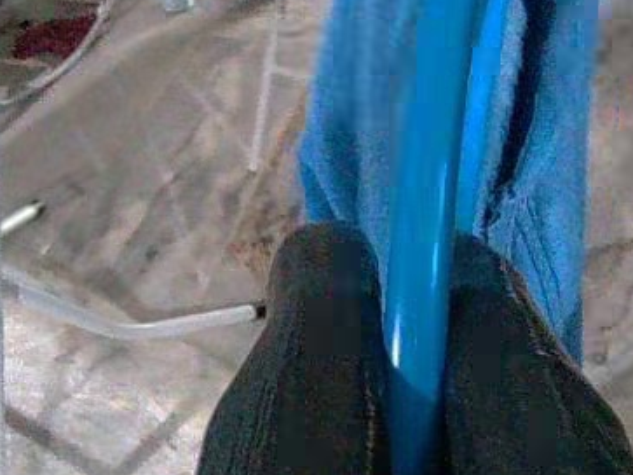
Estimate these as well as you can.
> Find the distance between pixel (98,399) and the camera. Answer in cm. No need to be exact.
The camera is 95 cm from pixel (98,399).
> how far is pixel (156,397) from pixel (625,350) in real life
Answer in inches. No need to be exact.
Around 25 in.
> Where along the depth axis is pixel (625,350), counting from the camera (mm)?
946 mm from the camera.
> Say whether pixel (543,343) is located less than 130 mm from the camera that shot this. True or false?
true
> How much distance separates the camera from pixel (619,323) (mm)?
976 mm, roughly.
